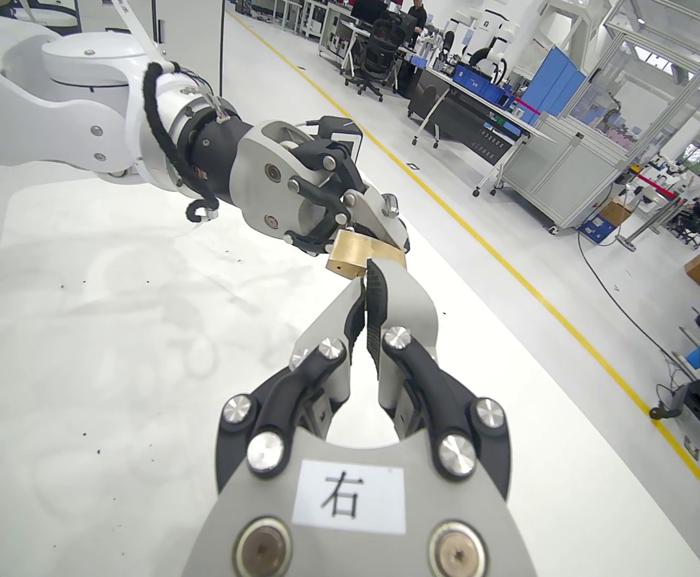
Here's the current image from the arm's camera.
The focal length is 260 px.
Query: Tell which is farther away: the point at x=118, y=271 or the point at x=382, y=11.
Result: the point at x=382, y=11
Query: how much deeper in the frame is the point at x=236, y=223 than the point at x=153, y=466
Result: 0.20 m
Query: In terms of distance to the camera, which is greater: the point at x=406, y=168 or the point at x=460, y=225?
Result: the point at x=406, y=168
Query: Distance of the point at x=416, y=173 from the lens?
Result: 2.64 m
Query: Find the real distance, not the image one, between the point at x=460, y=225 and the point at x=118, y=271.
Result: 2.27 m
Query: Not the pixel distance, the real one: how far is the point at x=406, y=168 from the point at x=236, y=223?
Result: 2.57 m
